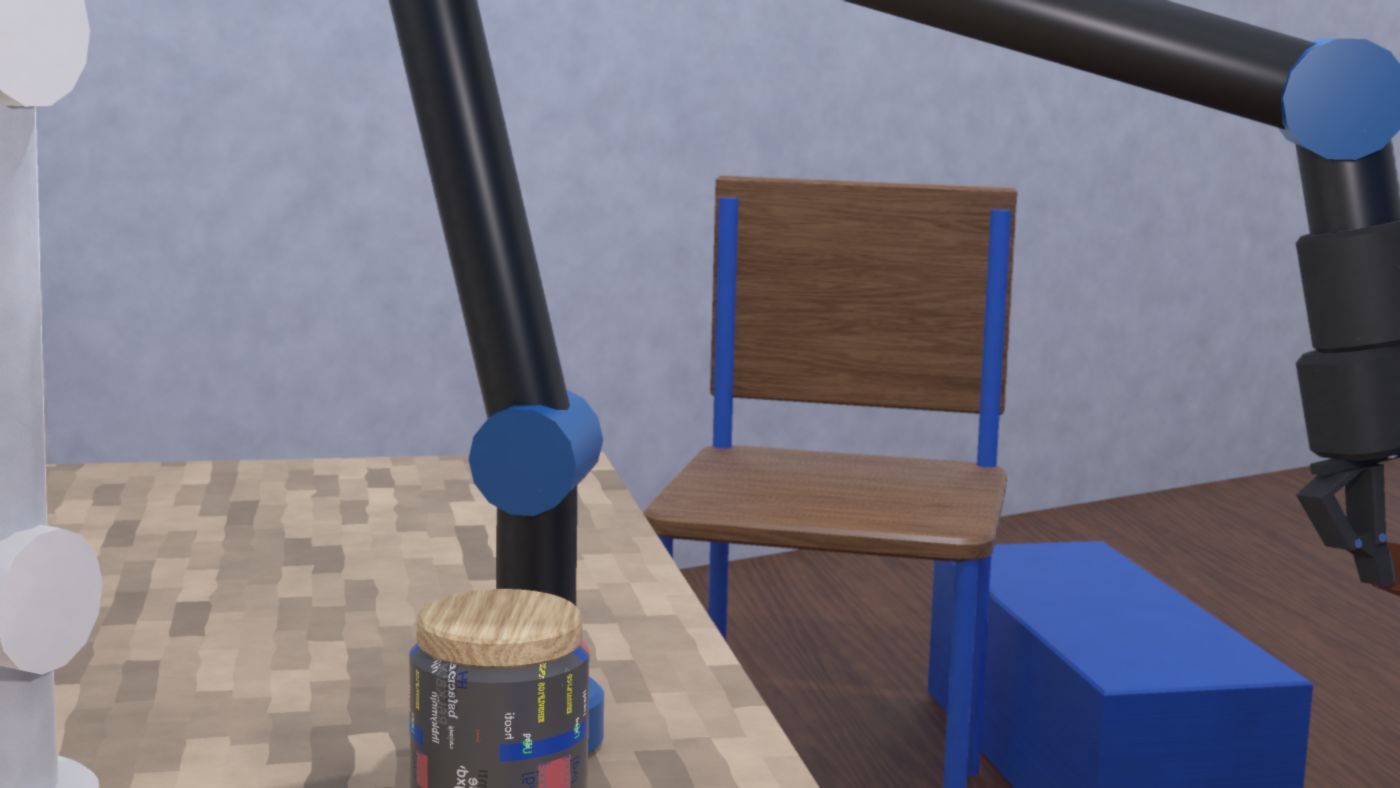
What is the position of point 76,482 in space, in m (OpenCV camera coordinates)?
(-0.574, 0.082, 1.693)

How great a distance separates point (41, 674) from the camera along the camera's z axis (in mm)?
924

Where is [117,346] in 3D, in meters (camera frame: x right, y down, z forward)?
(-0.937, -0.076, 2.956)

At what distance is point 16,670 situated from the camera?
0.91 metres

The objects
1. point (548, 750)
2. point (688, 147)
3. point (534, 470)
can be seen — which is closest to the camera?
point (548, 750)

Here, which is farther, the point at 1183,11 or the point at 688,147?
the point at 688,147

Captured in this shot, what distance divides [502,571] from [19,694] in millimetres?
278

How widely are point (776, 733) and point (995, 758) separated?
163.6 cm

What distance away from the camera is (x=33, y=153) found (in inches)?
34.85

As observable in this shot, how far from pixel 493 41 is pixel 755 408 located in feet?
3.02

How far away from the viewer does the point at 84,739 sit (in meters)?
1.10

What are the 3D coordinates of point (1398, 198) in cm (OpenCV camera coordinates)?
(36.8, -10.3, 96.8)

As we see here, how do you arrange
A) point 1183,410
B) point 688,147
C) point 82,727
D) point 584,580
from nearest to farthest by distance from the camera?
1. point 82,727
2. point 584,580
3. point 688,147
4. point 1183,410

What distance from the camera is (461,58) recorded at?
1.02m

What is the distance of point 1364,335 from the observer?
3.153 feet

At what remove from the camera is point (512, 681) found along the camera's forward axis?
869 millimetres

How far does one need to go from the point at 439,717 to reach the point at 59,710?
1.251ft

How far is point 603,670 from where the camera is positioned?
4.054ft

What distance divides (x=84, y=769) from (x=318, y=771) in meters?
0.14

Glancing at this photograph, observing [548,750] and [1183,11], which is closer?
[548,750]

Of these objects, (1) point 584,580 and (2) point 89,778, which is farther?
(1) point 584,580

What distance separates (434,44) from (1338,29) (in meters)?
3.87

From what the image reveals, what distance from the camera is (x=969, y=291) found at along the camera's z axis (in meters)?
2.55
